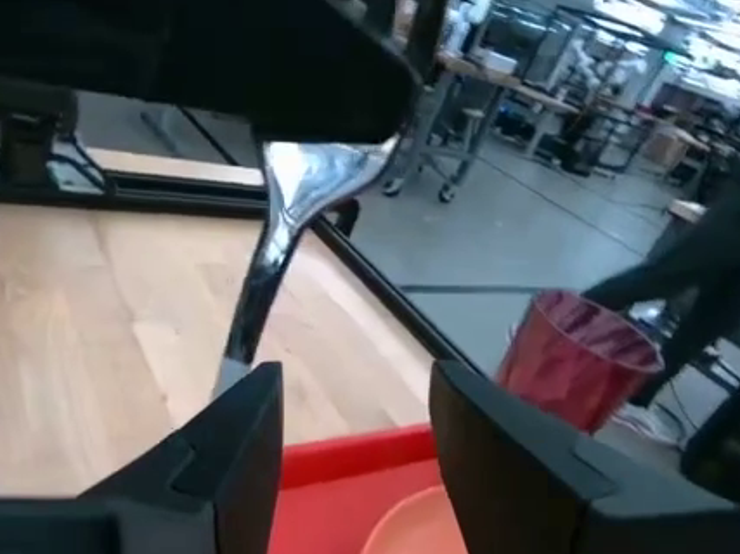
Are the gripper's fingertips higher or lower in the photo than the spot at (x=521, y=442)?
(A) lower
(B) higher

(B) higher

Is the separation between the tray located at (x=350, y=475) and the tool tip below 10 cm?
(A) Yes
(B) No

(B) No

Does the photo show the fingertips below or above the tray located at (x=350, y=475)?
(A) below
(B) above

(B) above

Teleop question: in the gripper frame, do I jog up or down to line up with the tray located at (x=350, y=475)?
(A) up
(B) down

(B) down

